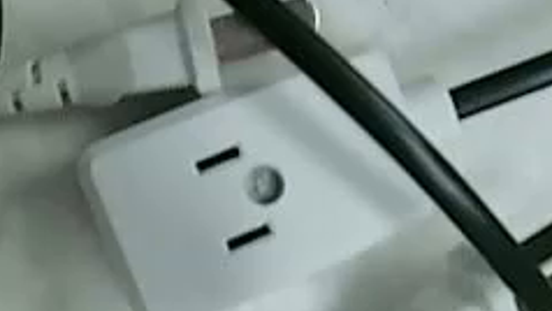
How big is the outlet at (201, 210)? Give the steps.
True size ≈ 4.0 cm
Edges: (110, 249), (369, 141)
Size in pixels = √((369 − 110)² + (249 − 141)²) = 281 px
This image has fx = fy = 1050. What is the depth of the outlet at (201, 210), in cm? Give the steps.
Depth = focal length × true size / size in pixels = 1050 × 4.0 / 281 = 14.9 cm
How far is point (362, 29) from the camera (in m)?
0.169
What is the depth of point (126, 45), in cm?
15.0
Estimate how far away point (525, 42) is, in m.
0.172
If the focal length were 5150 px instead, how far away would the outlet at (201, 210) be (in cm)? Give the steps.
Depth = focal length × true size / size in pixels = 5150 × 4.0 / 281 = 73.3 cm
